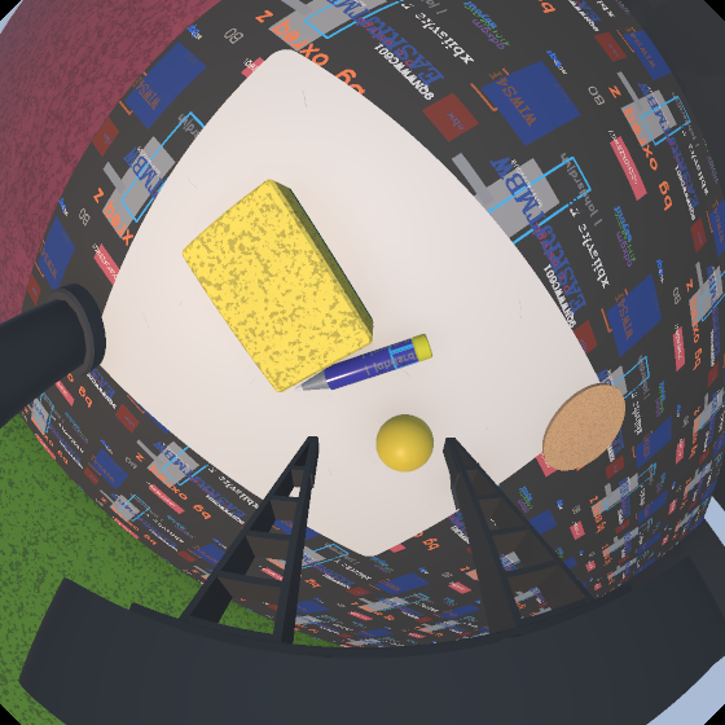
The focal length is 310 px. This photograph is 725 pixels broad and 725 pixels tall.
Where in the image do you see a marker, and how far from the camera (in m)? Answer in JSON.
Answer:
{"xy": [370, 364], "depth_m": 0.202}

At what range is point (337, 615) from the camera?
0.42m

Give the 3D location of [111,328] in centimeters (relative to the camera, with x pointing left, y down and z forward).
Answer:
(22.5, -3.1, 21.4)

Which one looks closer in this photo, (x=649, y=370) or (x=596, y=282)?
(x=596, y=282)

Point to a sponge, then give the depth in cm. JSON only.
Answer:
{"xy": [278, 286], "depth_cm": 16.1}

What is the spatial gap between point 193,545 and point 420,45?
59.5cm

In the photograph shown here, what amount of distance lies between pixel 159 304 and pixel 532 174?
289 mm

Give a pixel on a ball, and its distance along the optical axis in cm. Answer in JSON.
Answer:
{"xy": [404, 443], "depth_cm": 20.0}

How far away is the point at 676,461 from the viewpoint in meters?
0.27

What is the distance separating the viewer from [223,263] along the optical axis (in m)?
0.15

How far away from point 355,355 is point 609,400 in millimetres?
237

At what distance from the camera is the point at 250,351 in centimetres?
17.7

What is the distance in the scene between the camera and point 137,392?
24.0 cm

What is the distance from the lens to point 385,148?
0.16 m

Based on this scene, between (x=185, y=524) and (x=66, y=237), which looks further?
(x=185, y=524)

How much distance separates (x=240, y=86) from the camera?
0.455ft

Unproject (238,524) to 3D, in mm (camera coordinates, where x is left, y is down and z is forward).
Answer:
(146, 191, 311)

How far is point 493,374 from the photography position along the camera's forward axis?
0.721ft

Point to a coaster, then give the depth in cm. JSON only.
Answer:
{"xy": [584, 426], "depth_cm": 23.4}

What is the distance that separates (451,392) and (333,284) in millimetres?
124
